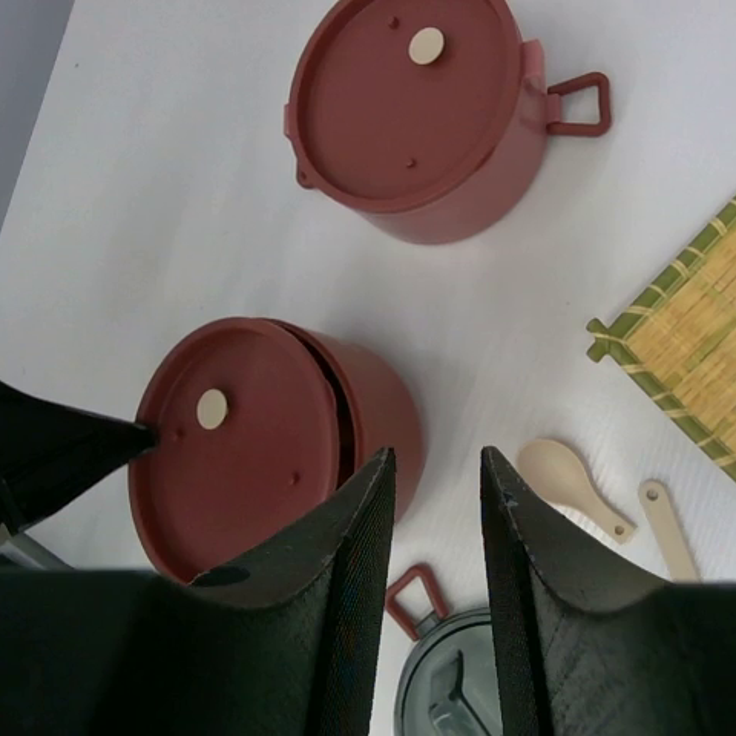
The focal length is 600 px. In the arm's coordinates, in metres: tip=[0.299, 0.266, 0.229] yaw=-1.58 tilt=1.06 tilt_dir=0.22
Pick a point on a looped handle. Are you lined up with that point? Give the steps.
Looped handle: at (597, 80)
Going straight down, the gripper lands at: (575, 458)
Gap right in the image ≈ 0.020 m
Gap up in the image ≈ 0.225 m
Image right, in the arm's axes = (cos(yaw), sin(yaw)) = (cos(-1.58), sin(-1.58)) = (-0.009, -1.000)
Image up, in the arm's axes = (-sin(yaw), cos(yaw)) = (1.000, -0.009)
Move = gap right × image right + gap up × image up = 0.020 × (-0.009, -1.000) + 0.225 × (1.000, -0.009) = (0.225, -0.022) m
Goal = tip + move = (0.299, 0.266) + (0.225, -0.022) = (0.524, 0.244) m
Distance to move = √(0.225² + (-0.022)²) = 0.226 m
Lined up (within 0.02 m)? 0.226 ≥ 0.02, so no
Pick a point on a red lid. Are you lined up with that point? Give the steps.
Red lid: at (215, 489)
Going straight down, the gripper lands at: (575, 458)
Gap right in the image ≈ -0.173 m
Gap up in the image ≈ -0.017 m
Image right, in the arm's axes = (cos(yaw), sin(yaw)) = (cos(-1.58), sin(-1.58)) = (-0.009, -1.000)
Image up, in the arm's axes = (-sin(yaw), cos(yaw)) = (1.000, -0.009)
Move = gap right × image right + gap up × image up = -0.173 × (-0.009, -1.000) + (-0.017) × (1.000, -0.009) = (-0.015, 0.173) m
Goal = tip + move = (0.299, 0.266) + (-0.015, 0.173) = (0.284, 0.439) m
Distance to move = √((-0.015)² + 0.173²) = 0.174 m
Lined up (within 0.02 m)? 0.174 ≥ 0.02, so no
